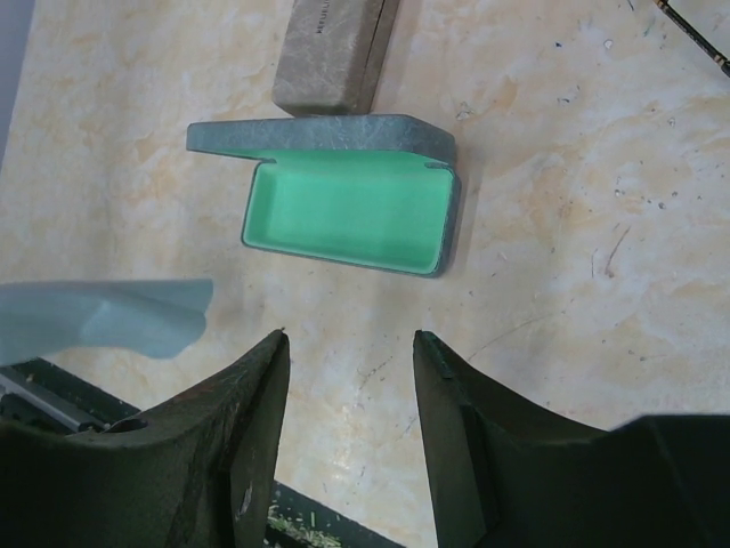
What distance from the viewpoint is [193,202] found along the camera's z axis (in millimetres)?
395

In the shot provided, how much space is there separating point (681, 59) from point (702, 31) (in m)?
0.015

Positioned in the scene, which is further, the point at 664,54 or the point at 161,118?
the point at 161,118

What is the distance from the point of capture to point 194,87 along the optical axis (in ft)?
1.357

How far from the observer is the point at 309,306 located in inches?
12.54

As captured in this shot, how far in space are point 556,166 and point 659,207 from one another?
5.5 centimetres

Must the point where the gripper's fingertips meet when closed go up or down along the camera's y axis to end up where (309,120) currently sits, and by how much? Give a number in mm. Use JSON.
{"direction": "up", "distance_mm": 100}

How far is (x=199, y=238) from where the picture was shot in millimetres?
387

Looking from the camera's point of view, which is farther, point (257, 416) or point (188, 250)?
point (188, 250)

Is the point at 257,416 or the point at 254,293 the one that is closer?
the point at 257,416

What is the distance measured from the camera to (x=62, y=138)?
1.739 feet

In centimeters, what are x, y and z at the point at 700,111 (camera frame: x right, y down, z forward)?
(16.3, -8.1, 21.5)

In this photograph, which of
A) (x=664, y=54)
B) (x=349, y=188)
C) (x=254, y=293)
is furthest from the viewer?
(x=254, y=293)

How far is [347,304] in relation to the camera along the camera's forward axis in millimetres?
303

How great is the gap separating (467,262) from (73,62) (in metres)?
0.556

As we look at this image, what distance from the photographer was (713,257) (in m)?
0.206

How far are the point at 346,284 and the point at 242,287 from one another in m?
0.097

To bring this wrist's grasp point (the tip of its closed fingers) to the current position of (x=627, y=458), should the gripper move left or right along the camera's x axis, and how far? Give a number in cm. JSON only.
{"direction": "right", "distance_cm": 2.7}

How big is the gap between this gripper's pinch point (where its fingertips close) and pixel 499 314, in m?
0.130

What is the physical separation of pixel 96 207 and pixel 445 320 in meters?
0.407

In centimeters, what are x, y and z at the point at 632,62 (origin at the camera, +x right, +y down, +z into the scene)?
(14.1, -11.3, 23.2)

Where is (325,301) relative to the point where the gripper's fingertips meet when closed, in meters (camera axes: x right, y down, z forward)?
(-0.024, -0.003, 0.163)

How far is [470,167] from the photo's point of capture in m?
0.270

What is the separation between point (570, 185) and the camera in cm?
24.0

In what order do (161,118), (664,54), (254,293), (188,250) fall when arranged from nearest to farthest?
1. (664,54)
2. (254,293)
3. (188,250)
4. (161,118)

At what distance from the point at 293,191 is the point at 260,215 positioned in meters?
0.032

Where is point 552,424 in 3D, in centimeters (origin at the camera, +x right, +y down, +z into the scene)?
(3.1, 2.4, 7.3)
